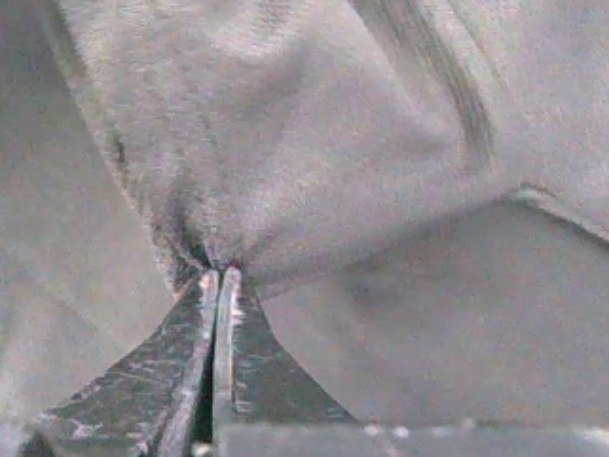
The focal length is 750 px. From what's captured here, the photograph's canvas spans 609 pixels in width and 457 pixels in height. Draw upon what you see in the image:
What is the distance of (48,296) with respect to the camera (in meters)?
0.213

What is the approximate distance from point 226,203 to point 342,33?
0.050 metres

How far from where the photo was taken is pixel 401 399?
0.210 m

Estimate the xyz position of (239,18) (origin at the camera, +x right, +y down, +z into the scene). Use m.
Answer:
(-0.016, -0.050, 0.176)

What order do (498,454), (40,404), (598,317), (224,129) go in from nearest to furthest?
(498,454), (224,129), (598,317), (40,404)

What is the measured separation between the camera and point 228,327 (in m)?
0.111

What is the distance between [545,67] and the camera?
0.185 m

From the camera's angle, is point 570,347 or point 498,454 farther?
point 570,347

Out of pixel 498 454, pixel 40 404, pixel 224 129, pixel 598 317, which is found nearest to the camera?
pixel 498 454

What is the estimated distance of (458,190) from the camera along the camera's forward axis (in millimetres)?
186

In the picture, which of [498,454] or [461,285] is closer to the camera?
[498,454]

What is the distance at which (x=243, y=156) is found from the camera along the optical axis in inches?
6.93

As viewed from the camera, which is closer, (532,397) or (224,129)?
(224,129)

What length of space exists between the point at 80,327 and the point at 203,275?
0.297ft

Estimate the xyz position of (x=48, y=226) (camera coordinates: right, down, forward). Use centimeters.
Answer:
(-7.3, -0.1, 20.7)

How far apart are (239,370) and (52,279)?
0.443 ft

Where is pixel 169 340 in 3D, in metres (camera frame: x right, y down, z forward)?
(-0.019, 0.016, 0.104)

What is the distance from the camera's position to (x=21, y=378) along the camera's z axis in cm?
22.0

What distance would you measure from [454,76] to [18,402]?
0.517 feet

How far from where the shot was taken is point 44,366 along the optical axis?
0.219 meters

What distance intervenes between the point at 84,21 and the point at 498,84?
0.103 metres

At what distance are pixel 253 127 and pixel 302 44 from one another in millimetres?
23

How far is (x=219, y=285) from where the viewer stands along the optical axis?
134mm
